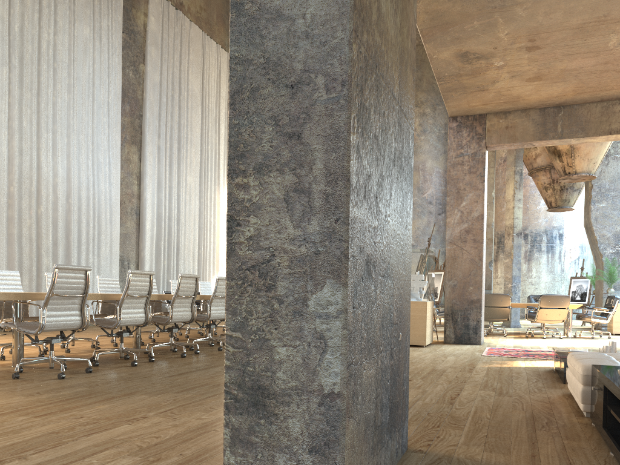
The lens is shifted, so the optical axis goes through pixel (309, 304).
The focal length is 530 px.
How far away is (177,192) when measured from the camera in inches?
591

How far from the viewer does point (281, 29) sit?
5.80ft

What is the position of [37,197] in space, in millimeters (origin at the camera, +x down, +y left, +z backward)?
(-2140, 5466, -10663)

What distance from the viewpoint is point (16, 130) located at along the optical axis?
10.0m

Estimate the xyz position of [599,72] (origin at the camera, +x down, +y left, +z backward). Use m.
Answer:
(-3.12, -3.90, -7.16)

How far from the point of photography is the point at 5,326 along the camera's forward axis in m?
4.86

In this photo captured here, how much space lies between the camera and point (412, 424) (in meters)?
3.27

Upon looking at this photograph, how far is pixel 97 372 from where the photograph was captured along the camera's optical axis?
17.0ft

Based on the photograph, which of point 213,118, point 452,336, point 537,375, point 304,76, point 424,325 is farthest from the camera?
point 213,118

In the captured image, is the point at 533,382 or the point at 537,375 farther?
the point at 537,375

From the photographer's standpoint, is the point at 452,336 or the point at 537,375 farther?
the point at 452,336

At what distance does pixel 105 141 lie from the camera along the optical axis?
1233 cm

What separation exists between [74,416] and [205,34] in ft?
51.4

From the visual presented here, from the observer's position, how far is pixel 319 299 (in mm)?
1728

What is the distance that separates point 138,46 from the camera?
534 inches

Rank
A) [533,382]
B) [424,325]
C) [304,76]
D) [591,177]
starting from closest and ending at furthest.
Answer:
[304,76] < [533,382] < [424,325] < [591,177]

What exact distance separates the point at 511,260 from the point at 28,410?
43.5ft

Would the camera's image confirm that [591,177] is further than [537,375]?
Yes

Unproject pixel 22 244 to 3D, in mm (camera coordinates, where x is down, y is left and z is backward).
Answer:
(-1154, 5570, -10317)

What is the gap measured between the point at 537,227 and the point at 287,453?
21442 mm

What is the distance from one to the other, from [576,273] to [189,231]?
40.0ft

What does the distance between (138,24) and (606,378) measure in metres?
14.4

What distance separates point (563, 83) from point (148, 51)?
10459 mm
